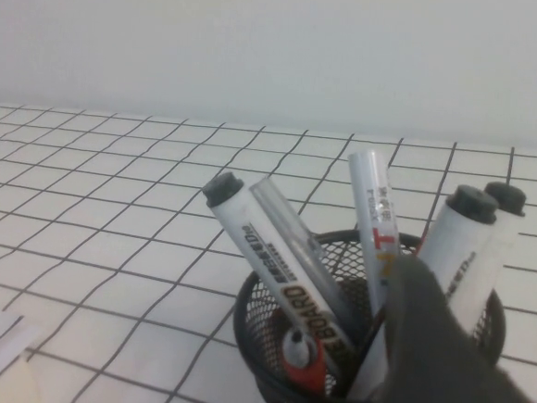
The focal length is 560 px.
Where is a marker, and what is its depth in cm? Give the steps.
Location: (231, 203)
Edge pixels: (214, 178), (349, 367)
Size in pixels = sqrt((349 - 214)**2 + (367 - 178)**2) = 232 px
Real size ~ 8.8 cm
Depth = focal length * real size / size in pixels = 560 * 8.8 / 232 = 21.2 cm
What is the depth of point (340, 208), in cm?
43.5
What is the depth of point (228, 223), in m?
0.197
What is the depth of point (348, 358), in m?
0.214
